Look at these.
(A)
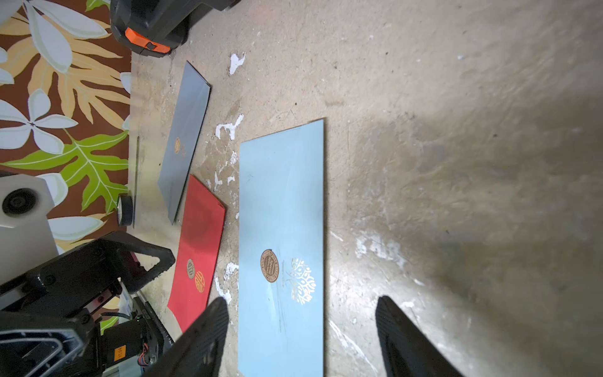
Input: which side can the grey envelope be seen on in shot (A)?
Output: Left
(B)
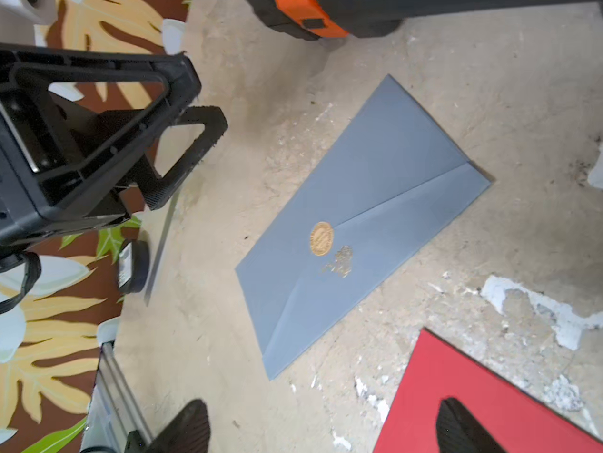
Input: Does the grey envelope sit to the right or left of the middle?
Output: Right
